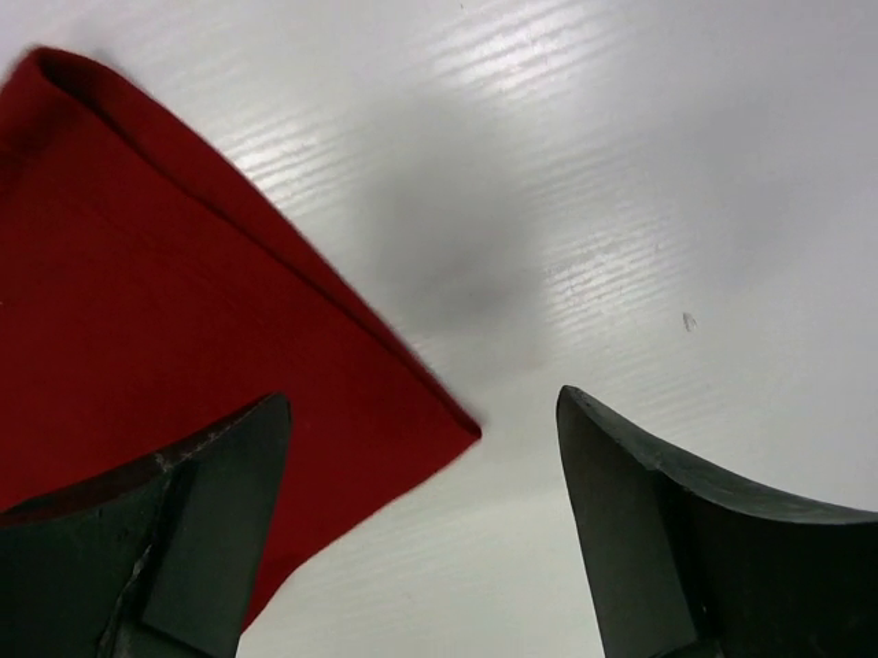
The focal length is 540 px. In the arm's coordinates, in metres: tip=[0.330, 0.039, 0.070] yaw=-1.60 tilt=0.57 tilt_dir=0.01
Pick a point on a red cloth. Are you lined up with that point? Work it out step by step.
Red cloth: pixel (166, 300)
Going straight down, the gripper lands at: (430, 350)
Error right in the picture ~ -0.088 m
Error up in the picture ~ 0.020 m
Picture right, in the arm's axes = (cos(yaw), sin(yaw)) = (cos(-1.60), sin(-1.60)) = (-0.029, -1.000)
Picture up, in the arm's axes = (-sin(yaw), cos(yaw)) = (1.000, -0.029)
Move = error right * picture right + error up * picture up = -0.088 * (-0.029, -1.000) + 0.020 * (1.000, -0.029) = (0.023, 0.087) m
Goal = tip + move = (0.330, 0.039) + (0.023, 0.087) = (0.353, 0.126) m
Distance to move = sqrt(0.023**2 + 0.087**2) = 0.090 m
Lined up (within 0.02 m)? 0.090 >= 0.02, so no
